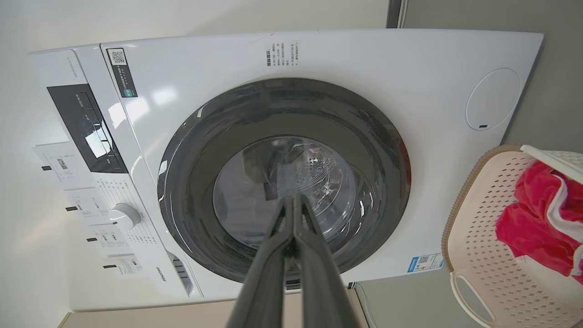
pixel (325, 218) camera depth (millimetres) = 547
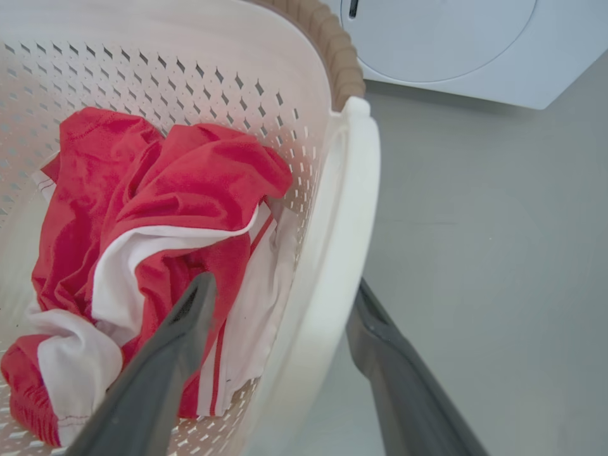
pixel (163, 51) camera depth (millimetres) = 190
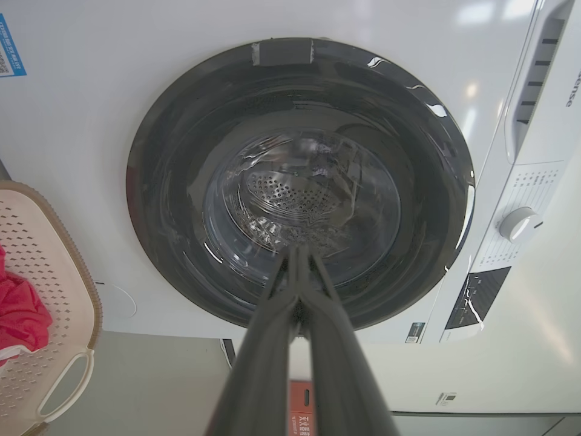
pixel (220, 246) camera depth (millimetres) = 529
